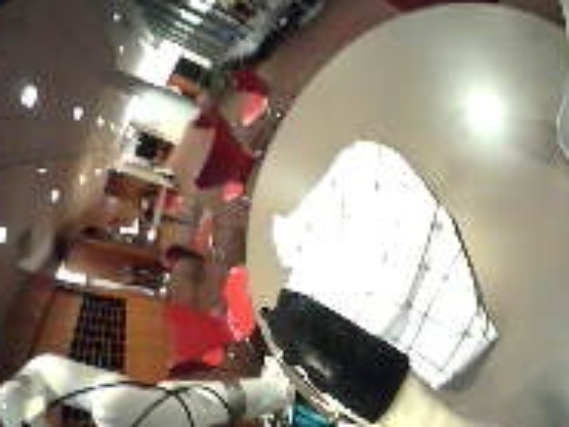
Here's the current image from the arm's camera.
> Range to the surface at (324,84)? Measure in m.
Roughly 0.690 metres.
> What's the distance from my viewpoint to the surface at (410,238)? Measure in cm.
29.7 centimetres, roughly.
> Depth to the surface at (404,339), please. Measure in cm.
Looks like 27.3 centimetres.
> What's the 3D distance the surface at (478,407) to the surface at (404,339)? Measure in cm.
About 14.0 centimetres.
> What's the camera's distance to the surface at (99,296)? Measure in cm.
360.2 centimetres.
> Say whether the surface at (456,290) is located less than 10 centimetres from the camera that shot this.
no
